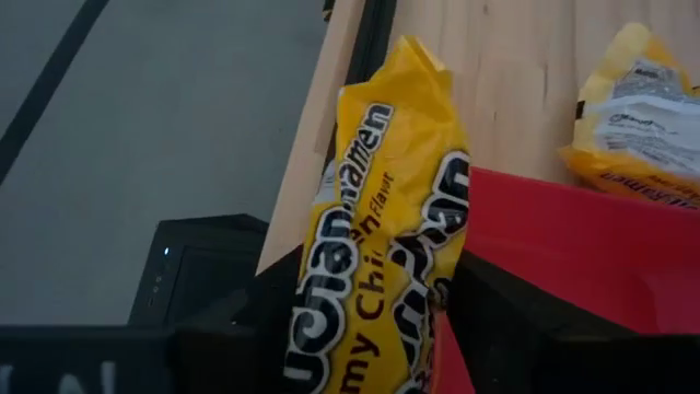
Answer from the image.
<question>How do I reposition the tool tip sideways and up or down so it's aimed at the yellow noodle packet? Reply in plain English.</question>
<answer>Adjust 0.004 m to the left and 0.024 m up.</answer>
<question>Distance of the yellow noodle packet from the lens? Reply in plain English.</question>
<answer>The depth is 0.074 m.</answer>
